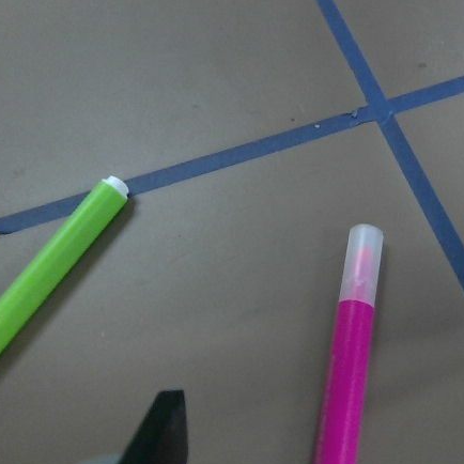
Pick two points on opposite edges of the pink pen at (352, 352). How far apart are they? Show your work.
Physical size ≈ 1.5 cm
Edges: (331, 350), (368, 354)
Size in the image = sqrt((368 - 331)^2 + (354 - 350)^2) = 37 px
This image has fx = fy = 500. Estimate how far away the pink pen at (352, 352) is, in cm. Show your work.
Depth = focal length * physical size / size in the image = 500 * 1.5 / 37 = 20.3 cm
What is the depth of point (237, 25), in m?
0.29
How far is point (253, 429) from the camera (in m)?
0.20
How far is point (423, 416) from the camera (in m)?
0.20
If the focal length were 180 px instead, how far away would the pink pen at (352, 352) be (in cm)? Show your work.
Depth = focal length * physical size / size in the image = 180 * 1.5 / 37 = 7.3 cm
